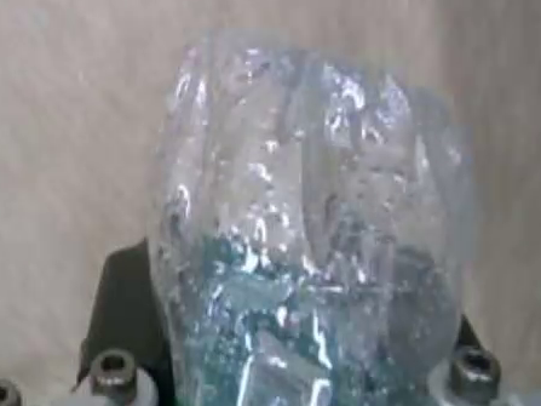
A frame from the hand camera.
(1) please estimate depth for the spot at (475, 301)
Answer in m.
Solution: 0.223 meters.
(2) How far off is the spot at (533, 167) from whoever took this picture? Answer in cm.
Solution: 22.4 centimeters.
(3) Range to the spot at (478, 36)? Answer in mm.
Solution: 222 millimeters.
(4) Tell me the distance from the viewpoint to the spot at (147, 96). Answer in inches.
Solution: 8.0 inches.
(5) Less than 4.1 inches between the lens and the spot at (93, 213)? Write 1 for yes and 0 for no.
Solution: 0
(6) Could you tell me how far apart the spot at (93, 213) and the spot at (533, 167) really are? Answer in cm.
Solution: 15.7 centimeters.
